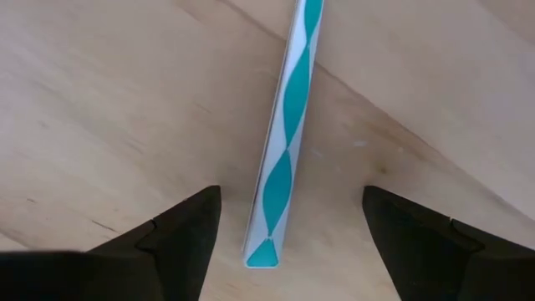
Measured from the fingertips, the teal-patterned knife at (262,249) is 1 in away.
